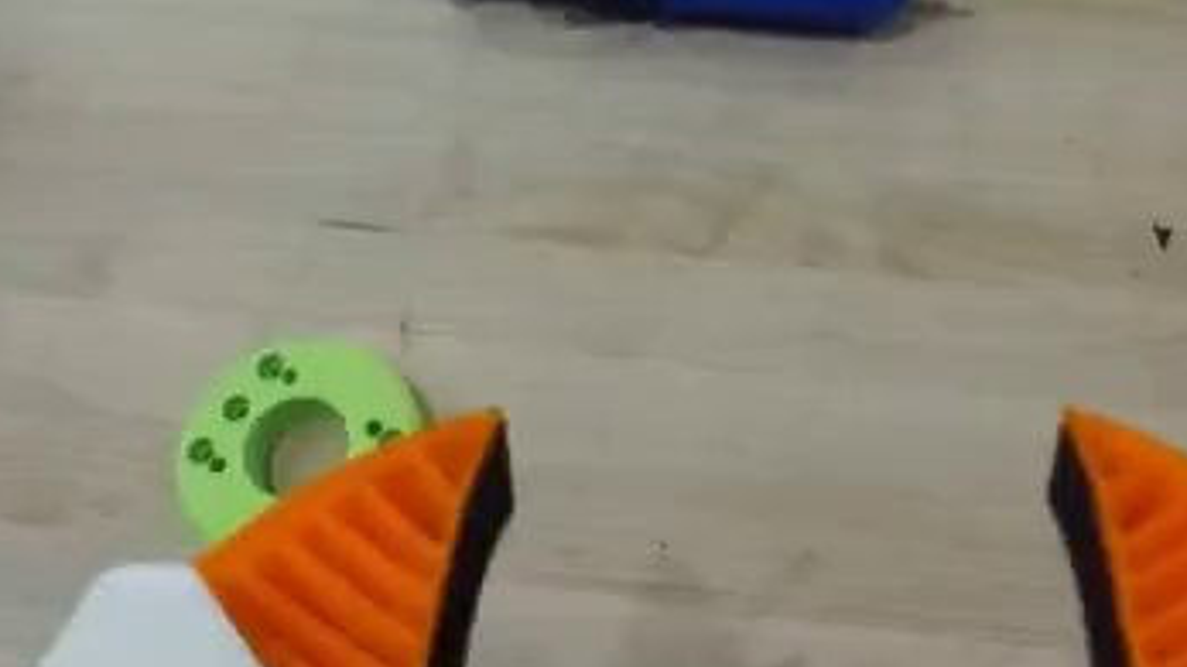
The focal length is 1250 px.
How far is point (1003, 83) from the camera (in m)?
0.50
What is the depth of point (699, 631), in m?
0.47
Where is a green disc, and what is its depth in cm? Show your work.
Location: (299, 377)
Opposite edges: (177, 479), (386, 363)
Size in pixels = sqrt((386 - 177)^2 + (479 - 363)^2) = 239 px
Actual size: about 8.4 cm
Distance from the camera = focal length * actual size / size in pixels = 1250 * 8.4 / 239 = 43.9 cm
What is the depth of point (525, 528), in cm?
48.4
